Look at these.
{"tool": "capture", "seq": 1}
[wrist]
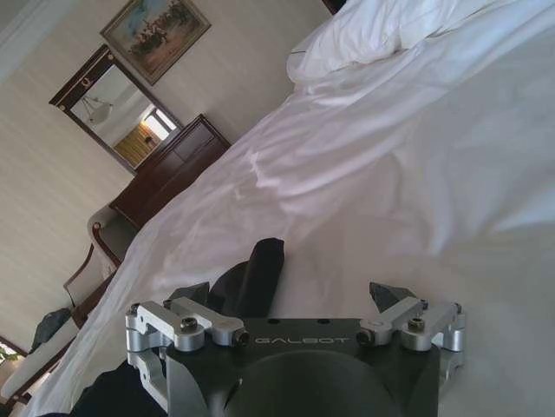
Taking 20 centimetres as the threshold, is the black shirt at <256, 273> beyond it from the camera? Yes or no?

Yes.

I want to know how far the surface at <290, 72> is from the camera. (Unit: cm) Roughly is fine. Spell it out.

One hundred thirty-four centimetres.

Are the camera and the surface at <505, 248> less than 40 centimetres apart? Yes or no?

Yes.

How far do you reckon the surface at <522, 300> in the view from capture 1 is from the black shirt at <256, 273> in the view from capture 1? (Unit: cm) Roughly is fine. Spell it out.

Twenty-two centimetres.

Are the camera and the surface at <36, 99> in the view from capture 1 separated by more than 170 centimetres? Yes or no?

Yes.

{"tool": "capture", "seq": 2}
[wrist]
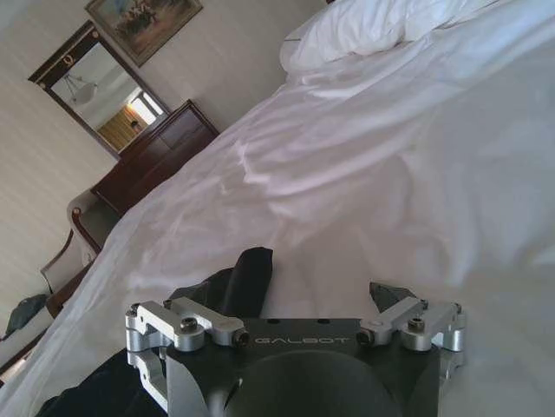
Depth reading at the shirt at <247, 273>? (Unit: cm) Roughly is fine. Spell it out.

Twenty-nine centimetres.

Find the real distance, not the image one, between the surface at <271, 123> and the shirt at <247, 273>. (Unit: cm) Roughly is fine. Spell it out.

Fifty centimetres.

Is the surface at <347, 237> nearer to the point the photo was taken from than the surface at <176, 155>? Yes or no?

Yes.

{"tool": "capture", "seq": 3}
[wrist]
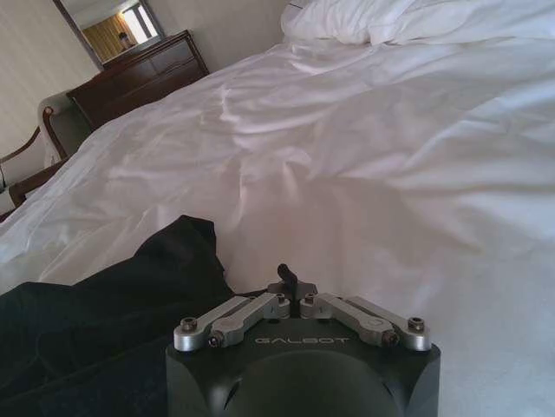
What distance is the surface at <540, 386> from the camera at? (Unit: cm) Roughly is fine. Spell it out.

Fifteen centimetres.

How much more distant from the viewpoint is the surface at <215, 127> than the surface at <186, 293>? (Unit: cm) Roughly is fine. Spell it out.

Forty-three centimetres.

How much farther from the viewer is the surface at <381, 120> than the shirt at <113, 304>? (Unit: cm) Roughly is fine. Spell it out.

Ten centimetres.

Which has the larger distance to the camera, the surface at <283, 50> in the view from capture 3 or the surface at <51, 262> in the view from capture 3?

The surface at <283, 50> in the view from capture 3.

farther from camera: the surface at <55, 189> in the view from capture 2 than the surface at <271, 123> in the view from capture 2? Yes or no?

Yes.

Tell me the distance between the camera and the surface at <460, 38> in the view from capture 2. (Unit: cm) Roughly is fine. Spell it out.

Thirty-seven centimetres.

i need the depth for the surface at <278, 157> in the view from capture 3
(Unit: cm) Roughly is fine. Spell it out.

Forty-four centimetres.

